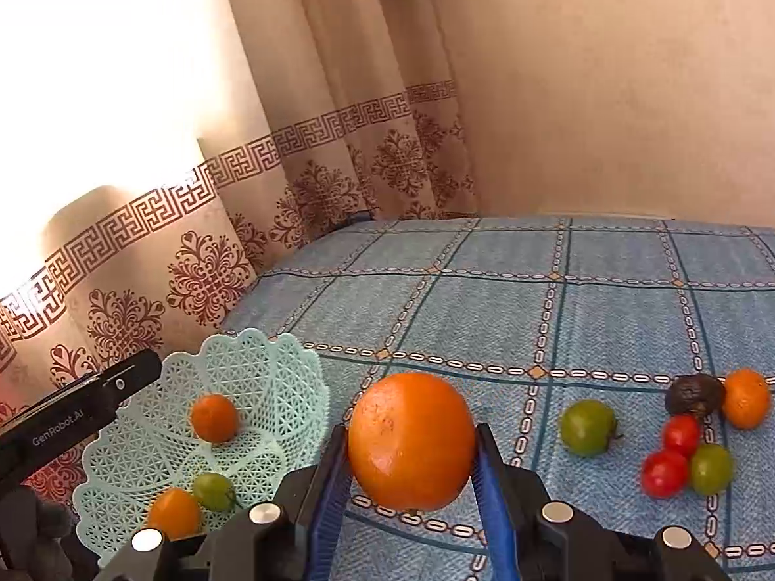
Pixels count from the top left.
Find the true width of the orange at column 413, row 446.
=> About 34 millimeters.
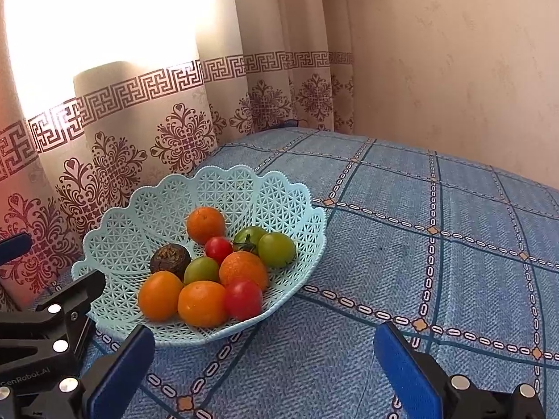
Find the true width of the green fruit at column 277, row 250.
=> About 29 millimeters.
